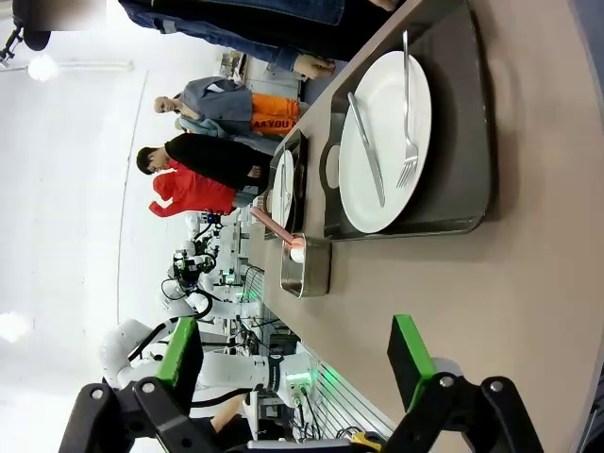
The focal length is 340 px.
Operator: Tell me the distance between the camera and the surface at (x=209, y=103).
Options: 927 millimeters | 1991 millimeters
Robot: 1991 millimeters
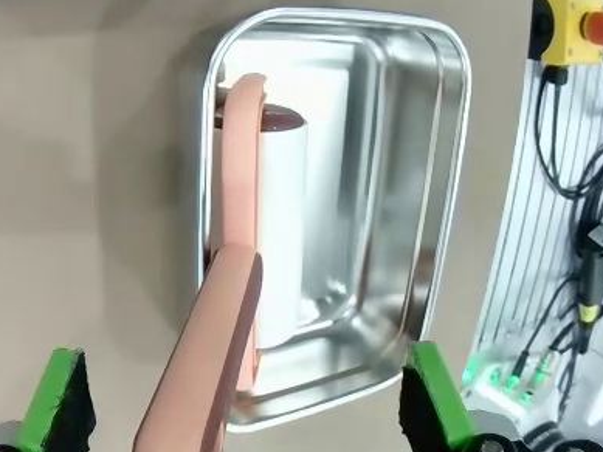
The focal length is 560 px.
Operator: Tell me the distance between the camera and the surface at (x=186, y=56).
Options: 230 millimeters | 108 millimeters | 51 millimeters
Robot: 230 millimeters
